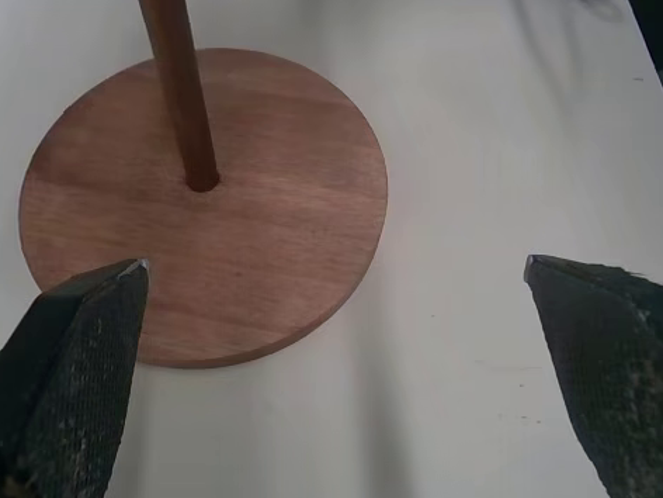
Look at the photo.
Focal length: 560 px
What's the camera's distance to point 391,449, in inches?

7.1 inches

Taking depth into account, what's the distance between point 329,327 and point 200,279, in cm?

4.9 centimetres

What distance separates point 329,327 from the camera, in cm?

19.7 centimetres

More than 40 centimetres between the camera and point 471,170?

No

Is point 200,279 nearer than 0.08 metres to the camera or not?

No

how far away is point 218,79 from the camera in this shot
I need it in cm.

23.8 centimetres

